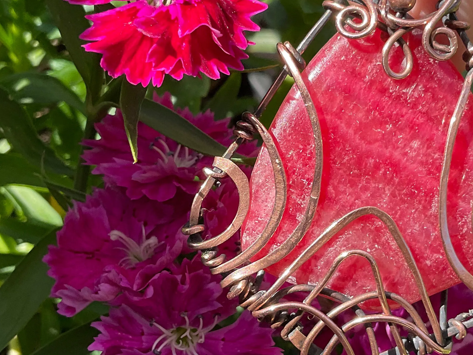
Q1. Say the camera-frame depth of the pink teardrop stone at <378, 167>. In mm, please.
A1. 155

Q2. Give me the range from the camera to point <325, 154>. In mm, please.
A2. 154

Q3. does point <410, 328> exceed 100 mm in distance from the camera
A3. yep

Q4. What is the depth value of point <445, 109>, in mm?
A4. 154

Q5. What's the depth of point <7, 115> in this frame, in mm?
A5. 170

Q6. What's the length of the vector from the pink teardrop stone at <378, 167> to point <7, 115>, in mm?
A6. 56

